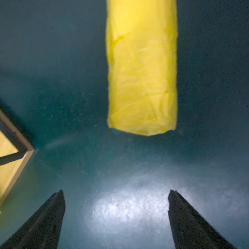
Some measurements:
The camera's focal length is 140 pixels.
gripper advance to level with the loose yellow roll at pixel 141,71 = 4.4 cm.
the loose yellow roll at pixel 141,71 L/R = Right.
